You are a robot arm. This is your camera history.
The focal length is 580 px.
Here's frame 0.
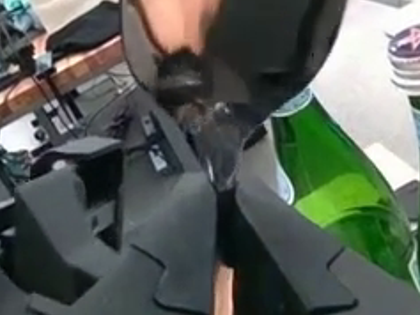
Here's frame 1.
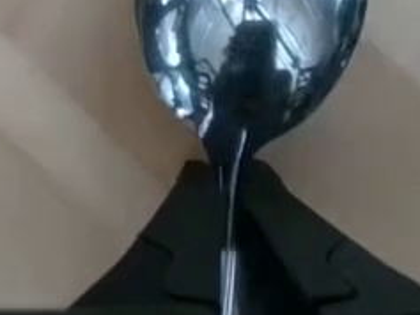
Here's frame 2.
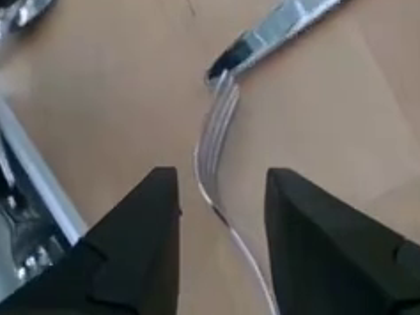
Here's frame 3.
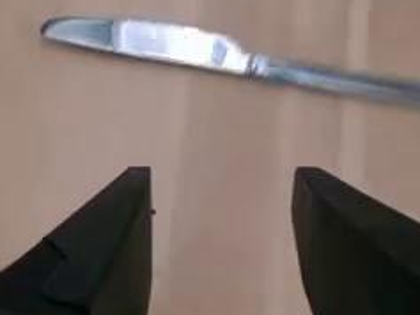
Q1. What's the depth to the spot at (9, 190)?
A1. roughly 28.1 cm

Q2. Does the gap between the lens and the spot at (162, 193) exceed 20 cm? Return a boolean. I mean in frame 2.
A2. false

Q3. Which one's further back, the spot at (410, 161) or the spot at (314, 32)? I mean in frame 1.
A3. the spot at (410, 161)

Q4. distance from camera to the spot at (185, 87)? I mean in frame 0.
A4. roughly 10.6 cm

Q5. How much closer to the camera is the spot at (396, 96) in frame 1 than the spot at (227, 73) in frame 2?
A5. 18.0 cm

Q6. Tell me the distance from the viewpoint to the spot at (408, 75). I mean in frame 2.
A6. roughly 24.9 cm

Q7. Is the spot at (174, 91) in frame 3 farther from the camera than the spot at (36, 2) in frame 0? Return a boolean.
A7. false

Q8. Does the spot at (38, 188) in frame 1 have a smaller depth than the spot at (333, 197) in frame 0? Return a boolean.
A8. true

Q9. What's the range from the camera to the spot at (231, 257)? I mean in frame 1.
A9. roughly 9.4 cm

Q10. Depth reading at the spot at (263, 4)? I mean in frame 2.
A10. roughly 29.8 cm

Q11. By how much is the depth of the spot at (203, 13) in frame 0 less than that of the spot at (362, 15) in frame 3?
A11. 22.6 cm

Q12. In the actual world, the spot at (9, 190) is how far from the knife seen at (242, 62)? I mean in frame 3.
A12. roughly 13.7 cm

